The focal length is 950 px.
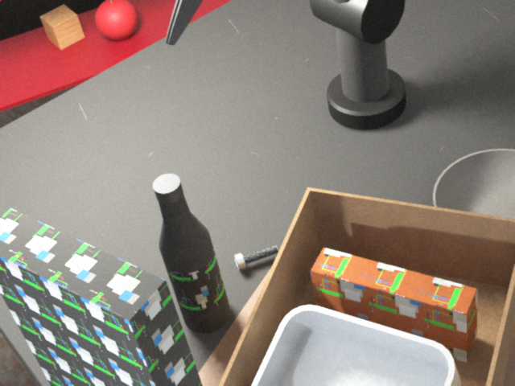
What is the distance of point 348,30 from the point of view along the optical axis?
4.175 feet

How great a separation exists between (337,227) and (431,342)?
10.55 inches

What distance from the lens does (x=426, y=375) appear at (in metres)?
0.971

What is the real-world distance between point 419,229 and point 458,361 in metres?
0.158

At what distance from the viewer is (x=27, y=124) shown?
151.5 centimetres

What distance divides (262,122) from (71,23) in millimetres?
661

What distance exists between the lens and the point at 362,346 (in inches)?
39.82

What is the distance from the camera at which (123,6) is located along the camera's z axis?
188.2 centimetres

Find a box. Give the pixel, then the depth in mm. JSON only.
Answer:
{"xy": [397, 299], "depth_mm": 1052}

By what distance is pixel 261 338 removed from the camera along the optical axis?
1.056 meters

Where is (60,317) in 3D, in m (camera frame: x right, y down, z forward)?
(-0.190, 0.120, 0.918)

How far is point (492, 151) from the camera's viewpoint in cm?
125.5

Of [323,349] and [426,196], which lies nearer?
[323,349]

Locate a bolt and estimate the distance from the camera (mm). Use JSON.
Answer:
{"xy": [253, 257], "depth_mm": 1222}

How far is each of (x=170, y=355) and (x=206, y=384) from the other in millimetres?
228

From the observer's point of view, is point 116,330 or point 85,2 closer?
point 116,330

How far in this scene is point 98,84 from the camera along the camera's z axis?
1.560 metres

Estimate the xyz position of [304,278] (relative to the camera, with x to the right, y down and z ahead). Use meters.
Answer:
(0.058, 0.106, 1.176)

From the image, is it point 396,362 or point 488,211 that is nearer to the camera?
point 396,362
